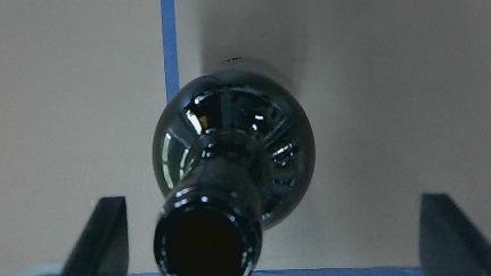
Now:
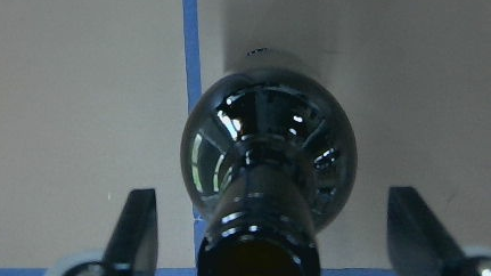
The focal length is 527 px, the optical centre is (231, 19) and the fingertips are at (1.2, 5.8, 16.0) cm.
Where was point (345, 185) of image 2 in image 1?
[303, 177]
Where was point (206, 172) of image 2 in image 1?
[175, 170]
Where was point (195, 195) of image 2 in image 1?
[166, 192]
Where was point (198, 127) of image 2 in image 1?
[168, 126]
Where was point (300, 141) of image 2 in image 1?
[260, 136]
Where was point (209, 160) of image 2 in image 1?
[177, 157]
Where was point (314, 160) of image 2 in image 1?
[273, 153]
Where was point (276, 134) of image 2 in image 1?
[238, 128]
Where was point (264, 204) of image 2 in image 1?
[216, 181]
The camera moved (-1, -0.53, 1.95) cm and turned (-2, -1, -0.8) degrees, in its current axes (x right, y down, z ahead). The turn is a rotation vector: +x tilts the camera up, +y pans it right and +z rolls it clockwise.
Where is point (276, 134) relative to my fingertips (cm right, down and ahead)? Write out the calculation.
Match in image 1: (238, 128)
Lens distortion: small
Corrected for the turn = (238, 128) rotated by (2, 1, 0.8) degrees = (246, 109)
Disparity in x = 246 - 276 = -30 px
Pixels from centre = 246 - 231 = 15 px
Depth = (focal length × move right - pixels from centre × move ahead) / disparity = (527 × (-1) - 15 × 1.95) / (-30) = (-527 - 29.25) / (-30) = -556.25 / (-30) = 18.5 cm
Right of the camera = (x - centre x) × depth / focal length = (276 - 231) × 18.5 / 527 = 1.6 cm
Down from the camera = (y - centre y) × depth / focal length = (134 - 19) × 18.5 / 527 = 4.0 cm
From the fingertips = (right, down, depth) - fingertips = (1.6, 4.0, 18.5) - (1.2, 5.8, 16.0) = (0.4, -1.8, 2.5) cm
If I closed now, would that point be between the fingertips? no
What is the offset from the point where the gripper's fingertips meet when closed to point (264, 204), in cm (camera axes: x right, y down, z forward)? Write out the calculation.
Match in image 1: (216, 181)
Lens distortion: small
Corrected for the turn = (216, 181) rotated by (2, 1, 0.8) degrees = (223, 161)
Disparity in y = 161 - 204 = -43 px
Pixels from centre = 161 - 19 = 142 px
Depth = (focal length × move down - pixels from centre × move ahead) / disparity = (527 × (-0.53) - 142 × 1.95) / (-43) = (-279.31 - 276.9) / (-43) = -556.21 / (-43) = 12.9 cm
Right of the camera = (x - centre x) × depth / focal length = (264 - 231) × 12.9 / 527 = 0.8 cm
Down from the camera = (y - centre y) × depth / focal length = (204 - 19) × 12.9 / 527 = 4.5 cm
From the fingertips = (right, down, depth) - fingertips = (0.8, 4.5, 12.9) - (1.2, 5.8, 16.0) = (-0.4, -1.3, -3.1) cm
If I closed now, would that point be between the fingertips? maybe
